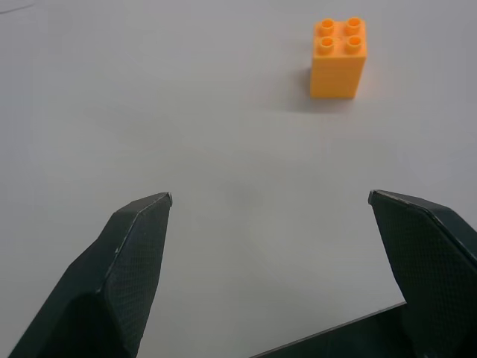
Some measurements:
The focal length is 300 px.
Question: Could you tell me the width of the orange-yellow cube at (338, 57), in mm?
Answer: 31 mm, roughly.

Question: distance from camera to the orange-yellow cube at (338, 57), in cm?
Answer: It's 17.1 cm away.

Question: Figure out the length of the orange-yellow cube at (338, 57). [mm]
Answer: 46 mm.

